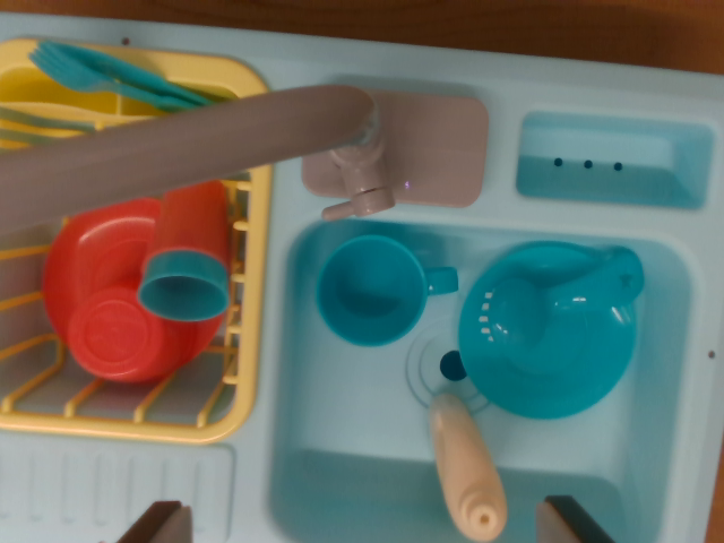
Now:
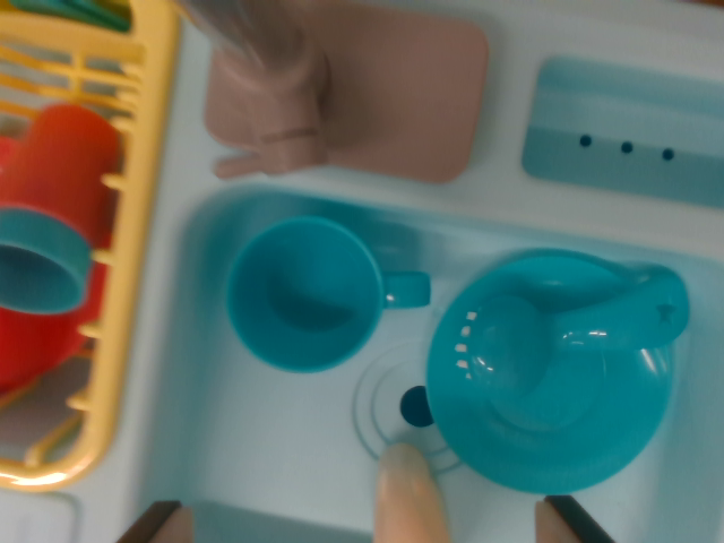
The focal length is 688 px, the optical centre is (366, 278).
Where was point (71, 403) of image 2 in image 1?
[224, 379]
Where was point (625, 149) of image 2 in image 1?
[586, 166]
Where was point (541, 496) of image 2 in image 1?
[548, 420]
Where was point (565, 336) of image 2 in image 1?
[556, 304]
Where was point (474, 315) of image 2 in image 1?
[490, 294]
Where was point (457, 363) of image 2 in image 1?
[481, 330]
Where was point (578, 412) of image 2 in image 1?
[571, 357]
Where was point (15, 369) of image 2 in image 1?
[171, 363]
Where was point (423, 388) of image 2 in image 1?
[457, 352]
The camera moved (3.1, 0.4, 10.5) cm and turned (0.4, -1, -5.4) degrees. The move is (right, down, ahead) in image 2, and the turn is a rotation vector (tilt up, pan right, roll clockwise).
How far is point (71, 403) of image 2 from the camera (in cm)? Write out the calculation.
Match in image 1: (224, 379)
Lens distortion: small
Without the rotation = (224, 379) rotated by (-0.4, 1, 5.4) degrees = (227, 370)
Shift in x = 227 - 71 = 156 px
Pixels from centre = 227 - 366 = -139 px
Depth = (focal length × move right - pixels from centre × move ahead) / shift = (688 × 3.1 - (-139) × 10.5) / 156 = (2132.8 - (-1459.5)) / 156 = 3592.3 / 156 = 23.0 cm
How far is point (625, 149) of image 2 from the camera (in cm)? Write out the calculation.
Match in image 1: (586, 166)
Lens distortion: small
Without the rotation = (586, 166) rotated by (-0.4, 1, 5.4) degrees = (608, 192)
Shift in y = 192 - 149 = 43 px
Pixels from centre = 192 - 278 = -86 px
Depth = (focal length × move down - pixels from centre × move ahead) / shift = (688 × 0.4 - (-86) × 10.5) / 43 = (275.2 - (-903)) / 43 = 1178.2 / 43 = 27.4 cm
